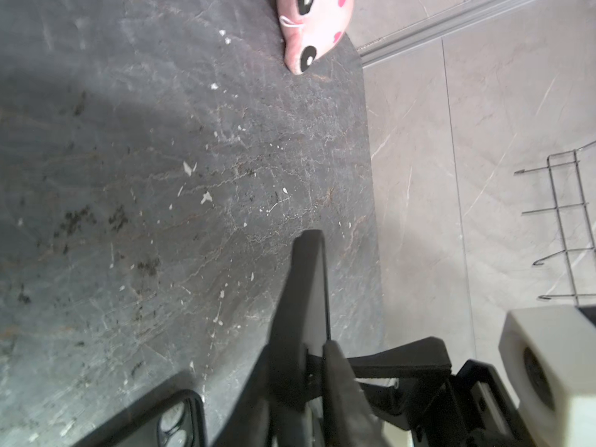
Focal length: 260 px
What's the depth of pixel (395, 416) in this frame? (in centimeters)
Answer:
approximately 16.7 cm
What's nearer the camera in this picture, pixel (468, 186) or pixel (210, 121)?
Answer:
pixel (210, 121)
Could you estimate how far pixel (275, 329) is from the camera? (in centimeters)
Answer:
approximately 7.2 cm
checking depth order, pixel (56, 312) or pixel (376, 85) nearer the camera?
Answer:
pixel (56, 312)
How far does pixel (374, 242) lie from the point of view of this shot? (in centimeters)
Answer:
approximately 60.2 cm
What's the distance between pixel (56, 312) and pixel (376, 85)? (in centimeters)
Answer:
approximately 74.3 cm
